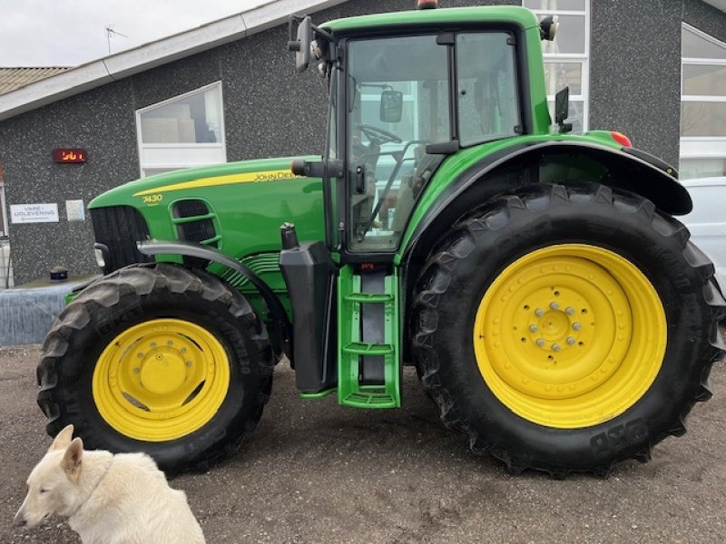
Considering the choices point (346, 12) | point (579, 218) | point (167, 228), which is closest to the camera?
point (579, 218)

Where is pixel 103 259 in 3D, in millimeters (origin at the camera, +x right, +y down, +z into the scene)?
(-1629, -77, 3469)

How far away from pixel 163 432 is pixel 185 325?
0.56 m

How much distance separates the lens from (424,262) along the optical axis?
10.2ft

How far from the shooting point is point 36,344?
584cm

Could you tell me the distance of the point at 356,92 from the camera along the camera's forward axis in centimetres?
299

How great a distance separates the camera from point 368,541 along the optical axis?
2.24 m

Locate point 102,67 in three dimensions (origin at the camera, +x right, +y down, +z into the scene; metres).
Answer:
(-3.43, -2.69, 7.25)

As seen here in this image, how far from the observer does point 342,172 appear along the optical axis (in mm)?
3002

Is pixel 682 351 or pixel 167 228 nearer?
pixel 682 351

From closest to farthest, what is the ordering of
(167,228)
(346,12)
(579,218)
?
(579,218)
(167,228)
(346,12)

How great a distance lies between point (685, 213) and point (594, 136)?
0.65 m

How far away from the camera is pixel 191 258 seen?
10.3 feet

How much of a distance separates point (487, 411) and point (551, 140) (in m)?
1.35

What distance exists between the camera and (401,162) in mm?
3041

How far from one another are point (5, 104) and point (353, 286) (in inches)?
255

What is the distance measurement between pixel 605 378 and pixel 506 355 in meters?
0.55

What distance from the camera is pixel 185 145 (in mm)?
7926

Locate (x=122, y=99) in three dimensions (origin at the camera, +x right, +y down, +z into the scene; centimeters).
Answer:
(-331, -238, 760)

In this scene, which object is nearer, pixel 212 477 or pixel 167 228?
pixel 212 477

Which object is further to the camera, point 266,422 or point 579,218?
point 266,422

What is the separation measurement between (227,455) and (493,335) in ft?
4.92

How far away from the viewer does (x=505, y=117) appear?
10.0 ft
